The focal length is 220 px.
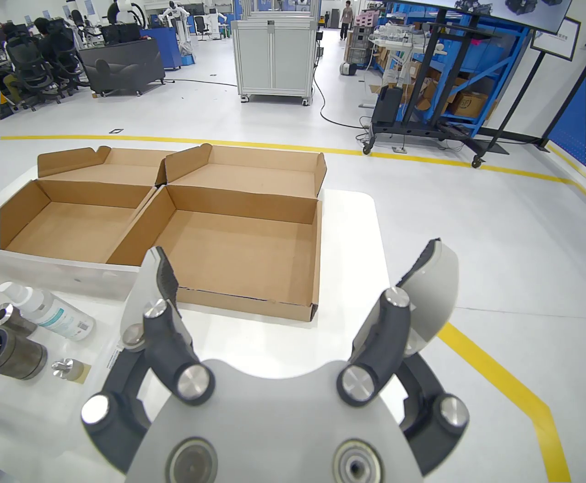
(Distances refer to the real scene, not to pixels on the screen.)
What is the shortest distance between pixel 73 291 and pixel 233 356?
0.969 ft

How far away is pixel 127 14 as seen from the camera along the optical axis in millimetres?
2456

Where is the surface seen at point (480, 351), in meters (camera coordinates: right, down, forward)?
(0.774, 0.471, 0.788)

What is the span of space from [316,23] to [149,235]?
2503mm

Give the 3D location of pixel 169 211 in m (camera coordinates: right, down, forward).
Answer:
(-0.244, -0.042, 0.466)

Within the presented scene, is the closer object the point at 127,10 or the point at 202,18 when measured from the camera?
the point at 127,10

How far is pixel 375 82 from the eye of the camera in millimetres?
3167

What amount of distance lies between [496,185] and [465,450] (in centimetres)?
171.1

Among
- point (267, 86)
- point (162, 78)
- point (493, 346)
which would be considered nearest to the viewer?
point (493, 346)

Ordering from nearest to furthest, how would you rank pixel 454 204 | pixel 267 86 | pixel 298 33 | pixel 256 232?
pixel 256 232, pixel 454 204, pixel 298 33, pixel 267 86

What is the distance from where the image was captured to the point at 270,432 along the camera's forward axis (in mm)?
49

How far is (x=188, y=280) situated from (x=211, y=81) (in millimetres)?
3666

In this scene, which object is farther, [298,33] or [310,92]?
[310,92]

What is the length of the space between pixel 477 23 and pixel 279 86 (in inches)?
68.23

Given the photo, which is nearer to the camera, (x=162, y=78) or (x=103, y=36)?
(x=103, y=36)

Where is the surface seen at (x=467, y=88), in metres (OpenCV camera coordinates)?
(1.619, -1.260, 1.765)

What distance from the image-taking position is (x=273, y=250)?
42.1cm

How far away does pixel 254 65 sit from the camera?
2215 millimetres

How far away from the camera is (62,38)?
250.9cm

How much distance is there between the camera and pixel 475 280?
99.3 centimetres

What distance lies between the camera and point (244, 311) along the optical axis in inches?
13.32

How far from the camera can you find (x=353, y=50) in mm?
3339

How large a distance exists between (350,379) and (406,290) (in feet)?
0.149
